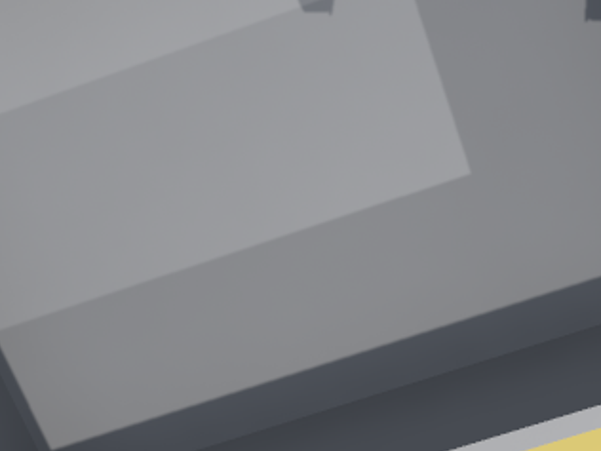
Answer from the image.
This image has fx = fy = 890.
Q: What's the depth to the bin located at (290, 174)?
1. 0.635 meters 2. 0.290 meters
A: 2. 0.290 meters
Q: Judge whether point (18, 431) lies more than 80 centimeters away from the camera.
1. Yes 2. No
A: 2. No
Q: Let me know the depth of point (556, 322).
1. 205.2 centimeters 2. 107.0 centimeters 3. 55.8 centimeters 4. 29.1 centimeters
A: 4. 29.1 centimeters
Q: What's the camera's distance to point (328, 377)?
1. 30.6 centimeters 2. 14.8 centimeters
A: 1. 30.6 centimeters
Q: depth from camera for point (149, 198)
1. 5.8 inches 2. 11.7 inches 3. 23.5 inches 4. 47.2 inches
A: 2. 11.7 inches
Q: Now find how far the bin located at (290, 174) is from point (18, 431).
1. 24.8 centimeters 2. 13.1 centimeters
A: 2. 13.1 centimeters
